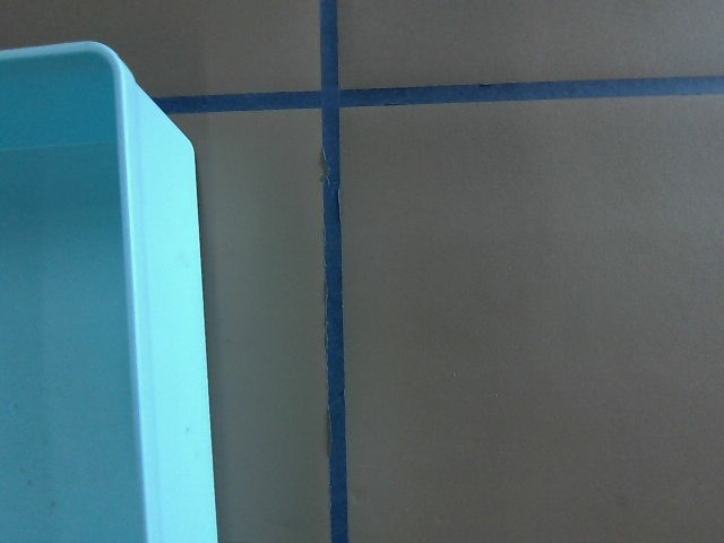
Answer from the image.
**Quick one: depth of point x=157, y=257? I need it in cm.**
23.0 cm

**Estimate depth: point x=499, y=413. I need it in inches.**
11.8 in

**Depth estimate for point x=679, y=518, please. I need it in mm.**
296 mm

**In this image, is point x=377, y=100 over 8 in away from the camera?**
yes

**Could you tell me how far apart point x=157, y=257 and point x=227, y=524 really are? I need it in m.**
0.172 m

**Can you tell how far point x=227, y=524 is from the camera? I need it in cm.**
30.5 cm

